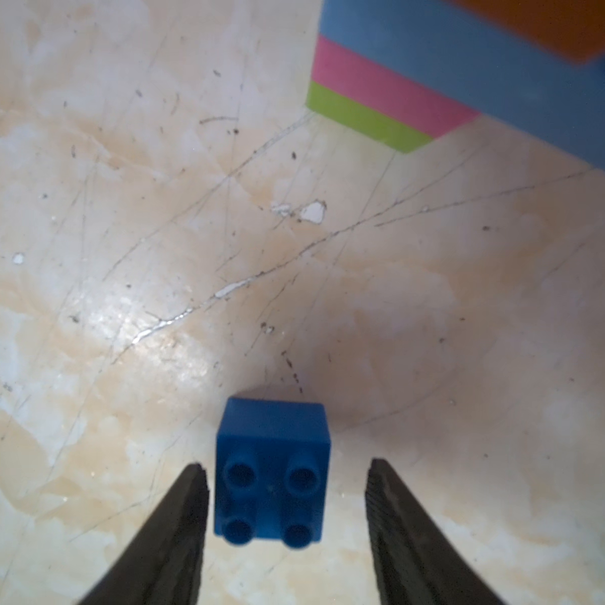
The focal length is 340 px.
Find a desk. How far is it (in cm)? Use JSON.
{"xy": [5, 220], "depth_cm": 9.9}
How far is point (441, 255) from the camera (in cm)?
10.2
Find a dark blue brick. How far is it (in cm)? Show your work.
Position in the image: (270, 474)
Edges: (216, 470), (327, 478)
Size in the image = √((327 − 216)² + (478 − 470)²) = 111 px
Actual size ≈ 3.0 cm
Distance = focal length × actual size ÷ size in the image = 340 × 3.0 ÷ 111 = 9.2 cm
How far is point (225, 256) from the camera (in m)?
0.10
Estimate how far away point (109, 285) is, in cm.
10.3
